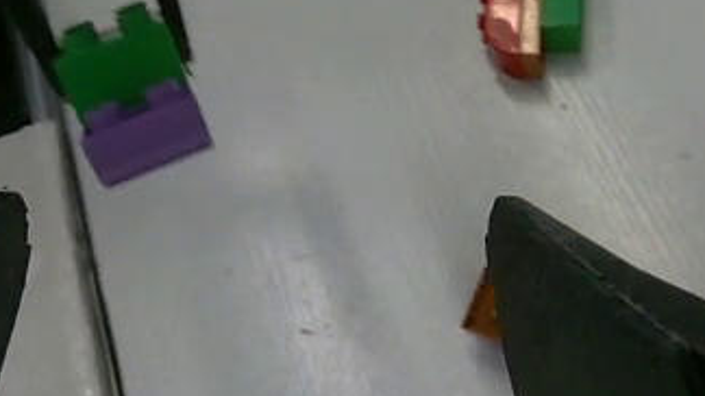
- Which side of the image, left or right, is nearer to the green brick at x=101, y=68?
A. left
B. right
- A.
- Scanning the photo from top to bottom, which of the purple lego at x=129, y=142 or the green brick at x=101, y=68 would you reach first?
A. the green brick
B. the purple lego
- A.
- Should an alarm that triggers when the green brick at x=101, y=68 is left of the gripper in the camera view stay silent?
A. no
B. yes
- A.
